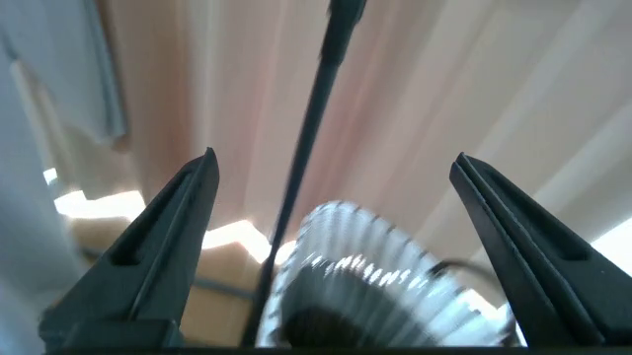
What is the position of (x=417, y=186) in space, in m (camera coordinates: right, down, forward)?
(0.221, 0.018, 0.693)

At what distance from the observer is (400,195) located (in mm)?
714

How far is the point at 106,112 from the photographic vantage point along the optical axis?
2.024ft

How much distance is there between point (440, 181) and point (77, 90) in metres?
0.72

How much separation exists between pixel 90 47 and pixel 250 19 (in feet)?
0.92

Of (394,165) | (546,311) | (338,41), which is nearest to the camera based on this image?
(546,311)

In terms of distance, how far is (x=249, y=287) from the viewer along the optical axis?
818mm

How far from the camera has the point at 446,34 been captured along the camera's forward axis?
0.47 m

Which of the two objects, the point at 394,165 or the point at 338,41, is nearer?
the point at 338,41

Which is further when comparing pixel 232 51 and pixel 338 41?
pixel 232 51

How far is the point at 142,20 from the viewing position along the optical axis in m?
0.49

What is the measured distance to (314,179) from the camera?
699 millimetres

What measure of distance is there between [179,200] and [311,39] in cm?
43.8

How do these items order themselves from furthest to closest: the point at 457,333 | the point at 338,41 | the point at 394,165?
1. the point at 394,165
2. the point at 457,333
3. the point at 338,41

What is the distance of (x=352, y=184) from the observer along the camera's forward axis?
70.0 cm

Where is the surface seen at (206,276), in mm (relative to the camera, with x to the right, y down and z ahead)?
(-275, 249, 811)

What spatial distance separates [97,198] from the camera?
2.645 ft

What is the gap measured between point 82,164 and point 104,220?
0.15 meters

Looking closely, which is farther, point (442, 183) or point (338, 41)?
point (442, 183)

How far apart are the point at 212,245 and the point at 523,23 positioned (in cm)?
80.1

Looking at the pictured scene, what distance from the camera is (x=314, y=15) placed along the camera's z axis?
0.47 metres

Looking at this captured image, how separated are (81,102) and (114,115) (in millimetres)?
56

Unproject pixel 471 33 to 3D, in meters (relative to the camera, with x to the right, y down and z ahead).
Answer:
(0.231, -0.216, 0.469)
